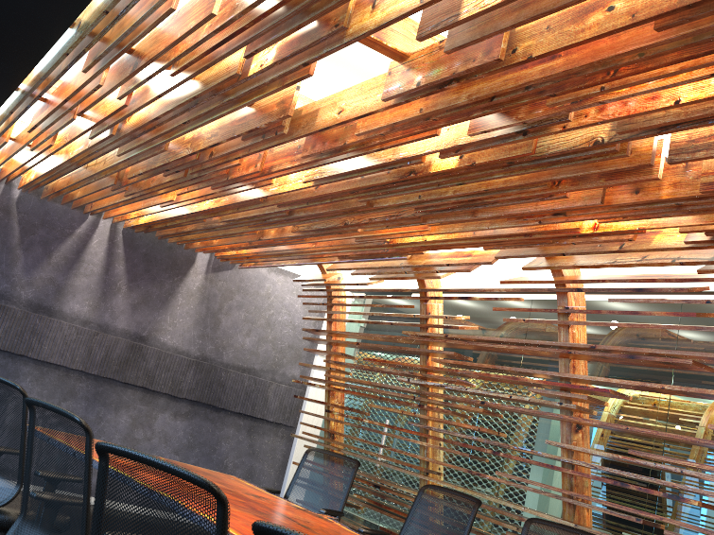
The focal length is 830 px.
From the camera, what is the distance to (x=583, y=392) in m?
5.88

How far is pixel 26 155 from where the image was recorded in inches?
285

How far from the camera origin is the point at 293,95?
4338 millimetres

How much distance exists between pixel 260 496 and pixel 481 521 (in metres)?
2.44

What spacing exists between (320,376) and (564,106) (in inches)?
295

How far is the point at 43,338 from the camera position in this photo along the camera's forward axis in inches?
348

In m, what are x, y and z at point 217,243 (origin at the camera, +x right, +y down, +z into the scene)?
(-1.48, -0.26, 8.82)

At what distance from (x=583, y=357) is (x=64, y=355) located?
563 centimetres

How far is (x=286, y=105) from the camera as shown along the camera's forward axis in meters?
4.38

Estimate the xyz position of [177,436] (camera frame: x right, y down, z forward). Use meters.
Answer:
(-2.05, 1.91, 9.66)

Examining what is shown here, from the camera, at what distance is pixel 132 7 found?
347 cm

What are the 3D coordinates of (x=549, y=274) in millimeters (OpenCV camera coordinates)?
(1788, 53, 7902)

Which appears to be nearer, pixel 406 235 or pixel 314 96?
pixel 314 96

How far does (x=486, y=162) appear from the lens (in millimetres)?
4297

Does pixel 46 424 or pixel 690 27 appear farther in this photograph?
pixel 46 424

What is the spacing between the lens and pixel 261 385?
33.5ft

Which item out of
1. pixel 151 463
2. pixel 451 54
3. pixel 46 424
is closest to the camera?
pixel 151 463

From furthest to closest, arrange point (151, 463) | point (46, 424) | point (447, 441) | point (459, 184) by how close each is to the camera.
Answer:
point (447, 441) → point (459, 184) → point (46, 424) → point (151, 463)

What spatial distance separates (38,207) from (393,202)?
4943 mm

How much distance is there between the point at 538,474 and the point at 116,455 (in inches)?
217

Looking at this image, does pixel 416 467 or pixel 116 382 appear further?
pixel 116 382

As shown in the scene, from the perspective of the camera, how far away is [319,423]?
10552 mm

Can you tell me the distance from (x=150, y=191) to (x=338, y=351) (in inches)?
113
